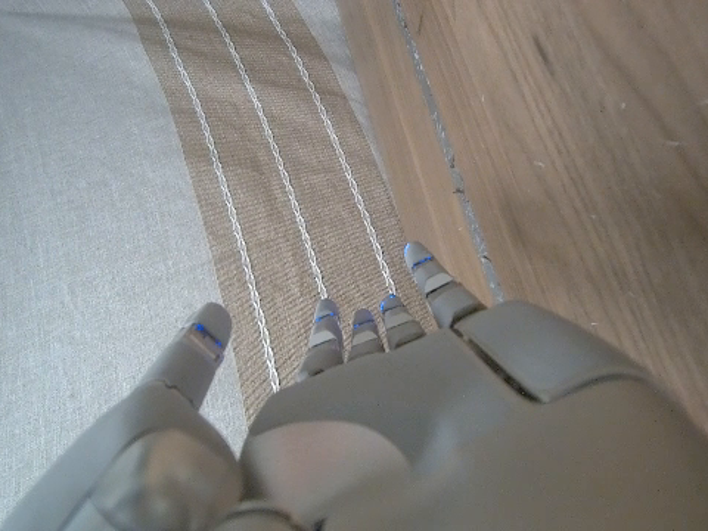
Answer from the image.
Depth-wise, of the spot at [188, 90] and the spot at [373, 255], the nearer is the spot at [373, 255].
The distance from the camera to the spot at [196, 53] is 25 in.
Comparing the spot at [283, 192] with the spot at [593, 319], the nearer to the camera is the spot at [593, 319].
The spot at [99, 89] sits 25 in from the camera.
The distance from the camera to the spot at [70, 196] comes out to 22 in.
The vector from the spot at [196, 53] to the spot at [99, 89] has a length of 8 in.
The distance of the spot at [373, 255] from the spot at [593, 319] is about 14 in.
